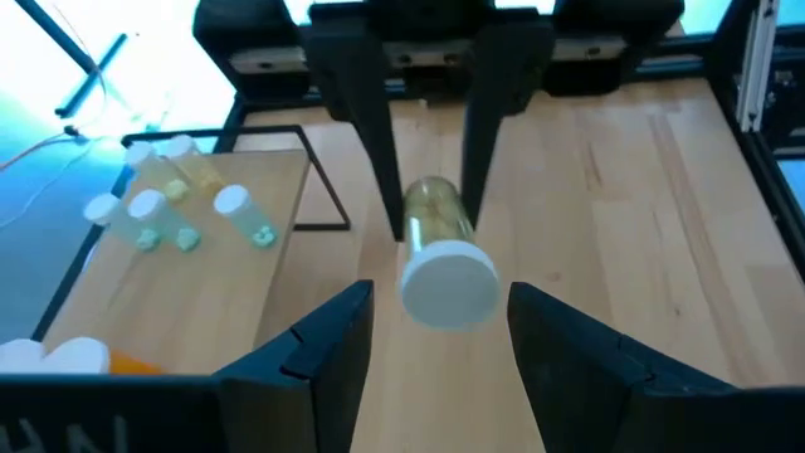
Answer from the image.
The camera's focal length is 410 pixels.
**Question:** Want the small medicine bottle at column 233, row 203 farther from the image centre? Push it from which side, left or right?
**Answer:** Right

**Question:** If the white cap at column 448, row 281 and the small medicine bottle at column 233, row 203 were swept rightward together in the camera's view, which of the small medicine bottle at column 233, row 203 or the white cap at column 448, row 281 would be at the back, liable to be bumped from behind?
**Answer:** The small medicine bottle

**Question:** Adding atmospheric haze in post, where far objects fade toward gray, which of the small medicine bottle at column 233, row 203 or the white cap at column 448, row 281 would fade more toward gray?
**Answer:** The small medicine bottle

